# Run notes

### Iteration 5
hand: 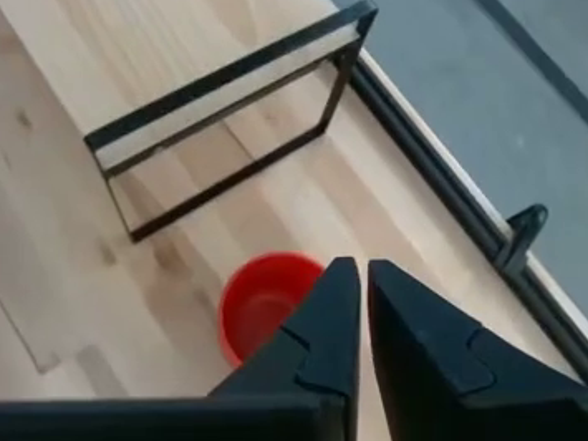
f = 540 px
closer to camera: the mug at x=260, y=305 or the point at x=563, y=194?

mug at x=260, y=305


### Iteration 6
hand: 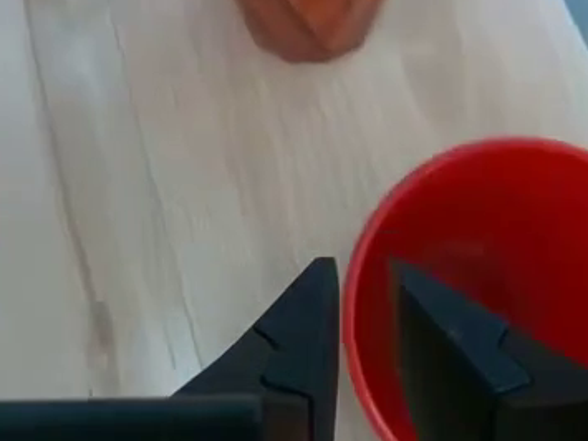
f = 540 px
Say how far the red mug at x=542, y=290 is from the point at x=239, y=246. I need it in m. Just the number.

0.115

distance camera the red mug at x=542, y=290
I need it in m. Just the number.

0.170

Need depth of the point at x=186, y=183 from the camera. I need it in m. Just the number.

0.229

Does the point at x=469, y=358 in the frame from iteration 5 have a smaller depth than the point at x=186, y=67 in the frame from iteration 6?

yes

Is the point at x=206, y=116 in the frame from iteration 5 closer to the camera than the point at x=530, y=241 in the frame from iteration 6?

no

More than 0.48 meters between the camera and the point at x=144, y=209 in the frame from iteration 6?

no

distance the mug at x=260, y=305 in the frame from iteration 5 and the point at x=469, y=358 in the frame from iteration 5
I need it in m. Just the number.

0.361

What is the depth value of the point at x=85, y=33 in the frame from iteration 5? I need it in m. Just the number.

0.348

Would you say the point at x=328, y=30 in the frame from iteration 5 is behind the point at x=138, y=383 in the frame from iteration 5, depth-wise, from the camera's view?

no

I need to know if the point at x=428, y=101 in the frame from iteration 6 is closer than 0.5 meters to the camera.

yes

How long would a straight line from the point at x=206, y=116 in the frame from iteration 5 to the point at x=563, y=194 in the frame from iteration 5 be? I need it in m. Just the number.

1.445

